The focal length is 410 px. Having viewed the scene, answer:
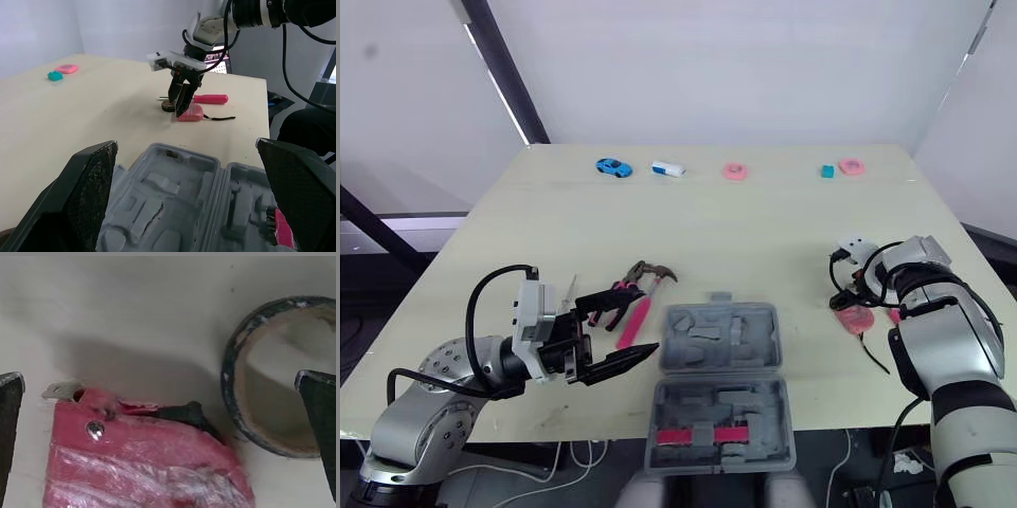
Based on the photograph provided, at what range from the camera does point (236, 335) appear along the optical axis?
0.373 feet

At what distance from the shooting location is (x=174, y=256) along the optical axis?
0.112m

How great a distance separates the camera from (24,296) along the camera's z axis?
0.112 metres

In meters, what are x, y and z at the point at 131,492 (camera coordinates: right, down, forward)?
(-0.009, 0.028, 0.105)

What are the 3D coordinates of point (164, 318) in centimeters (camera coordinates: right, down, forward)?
(-0.1, -1.8, 11.5)

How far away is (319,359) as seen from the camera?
0.119 meters

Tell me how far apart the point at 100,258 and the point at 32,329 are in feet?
0.092

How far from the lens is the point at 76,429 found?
102 mm

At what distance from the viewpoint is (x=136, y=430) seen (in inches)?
4.16

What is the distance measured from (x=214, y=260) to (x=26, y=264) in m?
0.052

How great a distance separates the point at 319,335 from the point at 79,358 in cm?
6.7

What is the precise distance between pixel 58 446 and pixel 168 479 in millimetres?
29

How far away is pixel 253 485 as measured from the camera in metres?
0.127

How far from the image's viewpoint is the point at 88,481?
4.07 inches

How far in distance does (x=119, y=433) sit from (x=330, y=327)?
64mm

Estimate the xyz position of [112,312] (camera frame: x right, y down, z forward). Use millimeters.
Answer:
(-16, -20, 114)

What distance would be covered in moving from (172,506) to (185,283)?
0.194 ft

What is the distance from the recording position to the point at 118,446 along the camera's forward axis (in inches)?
4.09
